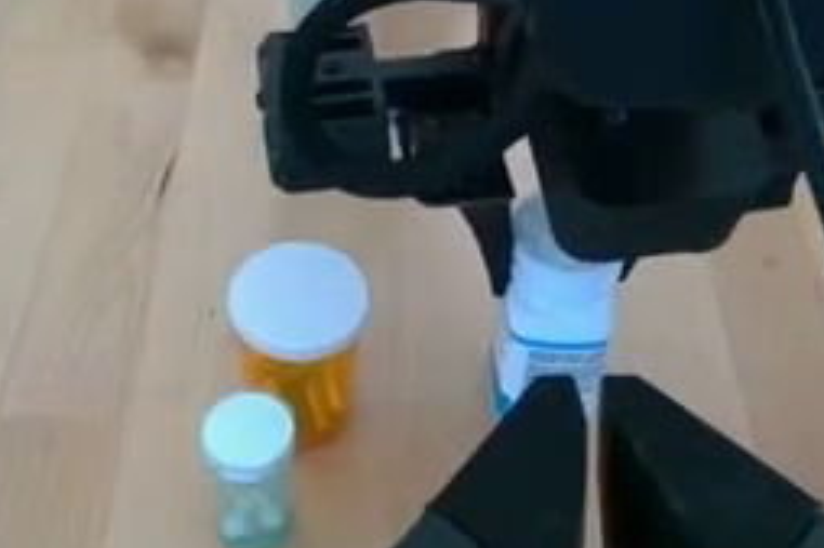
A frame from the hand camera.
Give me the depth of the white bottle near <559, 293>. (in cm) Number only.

33.9

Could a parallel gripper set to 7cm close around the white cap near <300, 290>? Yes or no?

Yes

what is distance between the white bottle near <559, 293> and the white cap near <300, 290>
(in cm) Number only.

8.5

